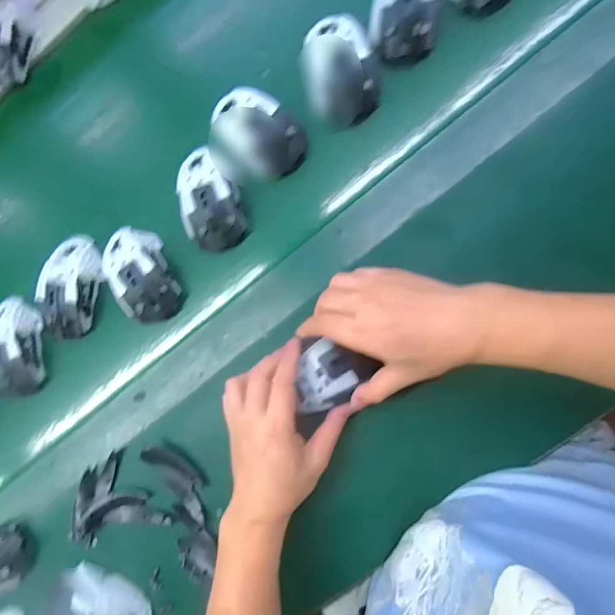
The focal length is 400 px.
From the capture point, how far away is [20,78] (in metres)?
0.500

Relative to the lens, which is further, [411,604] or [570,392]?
[570,392]

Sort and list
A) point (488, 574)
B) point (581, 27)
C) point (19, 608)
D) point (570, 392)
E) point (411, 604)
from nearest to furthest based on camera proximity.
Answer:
point (488, 574) → point (411, 604) → point (570, 392) → point (581, 27) → point (19, 608)

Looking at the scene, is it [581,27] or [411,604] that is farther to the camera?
[581,27]

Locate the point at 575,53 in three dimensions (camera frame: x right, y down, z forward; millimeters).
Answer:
(262, -249, 396)

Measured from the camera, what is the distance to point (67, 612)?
1.383 feet

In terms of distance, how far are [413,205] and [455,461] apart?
25.1 centimetres

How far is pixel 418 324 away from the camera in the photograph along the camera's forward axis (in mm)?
313

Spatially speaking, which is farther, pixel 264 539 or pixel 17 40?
pixel 17 40

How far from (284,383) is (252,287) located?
0.395 ft

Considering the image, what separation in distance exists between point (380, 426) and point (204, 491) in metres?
0.197

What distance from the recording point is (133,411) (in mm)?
448

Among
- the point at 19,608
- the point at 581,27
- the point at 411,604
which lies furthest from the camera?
the point at 19,608

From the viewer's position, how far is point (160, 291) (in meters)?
0.437

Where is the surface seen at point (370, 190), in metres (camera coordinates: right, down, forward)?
(0.065, -0.120, 0.415)

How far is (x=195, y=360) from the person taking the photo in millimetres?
432

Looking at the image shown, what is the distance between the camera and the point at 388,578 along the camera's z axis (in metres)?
0.364

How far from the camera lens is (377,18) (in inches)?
16.03

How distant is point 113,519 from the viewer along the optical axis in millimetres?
447

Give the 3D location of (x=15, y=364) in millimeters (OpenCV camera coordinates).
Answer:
(-329, 64, 456)

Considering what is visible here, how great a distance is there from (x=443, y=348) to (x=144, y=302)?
12.22 inches

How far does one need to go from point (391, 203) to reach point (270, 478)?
0.929 ft

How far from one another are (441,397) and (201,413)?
24.6 centimetres
